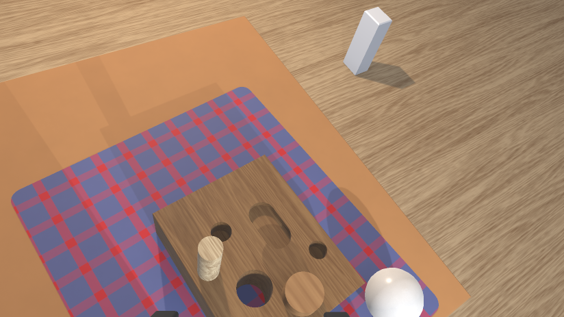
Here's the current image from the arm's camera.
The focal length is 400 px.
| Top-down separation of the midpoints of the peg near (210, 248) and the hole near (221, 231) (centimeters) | 4.5 |
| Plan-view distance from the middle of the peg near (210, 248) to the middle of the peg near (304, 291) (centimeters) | 10.3 |
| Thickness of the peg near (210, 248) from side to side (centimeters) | 2.3 |
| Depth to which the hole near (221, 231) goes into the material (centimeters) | 2.6 |
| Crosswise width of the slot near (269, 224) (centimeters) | 3.2 |
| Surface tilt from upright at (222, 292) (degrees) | 90 |
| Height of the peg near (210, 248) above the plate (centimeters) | 6.8 |
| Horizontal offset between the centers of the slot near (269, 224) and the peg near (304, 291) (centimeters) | 8.6 |
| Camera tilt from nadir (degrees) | 34 |
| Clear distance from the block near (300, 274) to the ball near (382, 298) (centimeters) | 1.1 |
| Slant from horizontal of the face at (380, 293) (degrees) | 52 |
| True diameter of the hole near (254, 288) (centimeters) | 3.9 |
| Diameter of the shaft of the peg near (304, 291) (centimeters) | 4.2 |
